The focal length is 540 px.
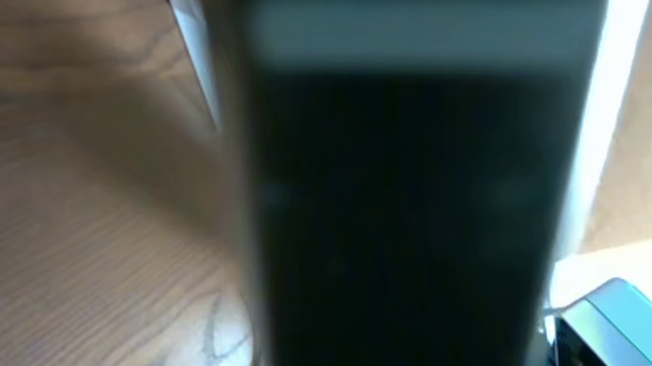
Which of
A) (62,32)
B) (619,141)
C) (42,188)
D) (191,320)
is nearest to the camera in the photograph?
(42,188)

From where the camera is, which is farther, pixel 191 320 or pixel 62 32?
pixel 191 320

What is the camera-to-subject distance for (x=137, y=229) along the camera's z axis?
0.395 meters

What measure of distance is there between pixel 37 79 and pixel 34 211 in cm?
8.2

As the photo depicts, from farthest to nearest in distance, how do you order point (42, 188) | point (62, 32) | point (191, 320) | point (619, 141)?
point (619, 141) → point (191, 320) → point (62, 32) → point (42, 188)

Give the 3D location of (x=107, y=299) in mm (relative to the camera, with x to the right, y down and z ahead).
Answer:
(-133, 72, 355)

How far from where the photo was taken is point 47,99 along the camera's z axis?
0.347 m

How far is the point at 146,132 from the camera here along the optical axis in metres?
0.430

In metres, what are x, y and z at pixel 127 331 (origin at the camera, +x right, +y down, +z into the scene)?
(-0.125, 0.095, 0.365)

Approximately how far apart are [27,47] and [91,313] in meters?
0.163

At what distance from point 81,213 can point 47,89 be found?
0.078 m

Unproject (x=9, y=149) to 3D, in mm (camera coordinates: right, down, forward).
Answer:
(-171, -19, 315)

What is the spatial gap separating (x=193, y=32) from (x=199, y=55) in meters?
0.022

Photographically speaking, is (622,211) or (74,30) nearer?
(74,30)

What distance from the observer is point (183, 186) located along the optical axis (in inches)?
18.02

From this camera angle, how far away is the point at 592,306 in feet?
0.466

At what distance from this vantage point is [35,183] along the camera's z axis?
326mm

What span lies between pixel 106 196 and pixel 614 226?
0.806 meters

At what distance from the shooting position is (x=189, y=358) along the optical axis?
415 mm

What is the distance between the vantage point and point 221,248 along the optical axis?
490 mm

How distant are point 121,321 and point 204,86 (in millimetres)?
243

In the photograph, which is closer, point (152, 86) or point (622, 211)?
point (152, 86)

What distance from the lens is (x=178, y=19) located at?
0.509m
